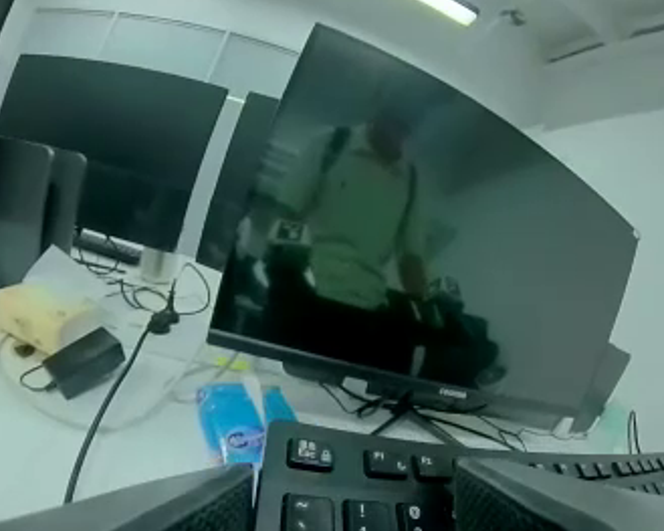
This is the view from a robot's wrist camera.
[INFO] camera depth of pixel (406, 249) (inches): 13
[INFO] sensor-to-pixel (245, 176) distance (inches): 23
[INFO] sensor-to-pixel (95, 449) distance (inches): 9
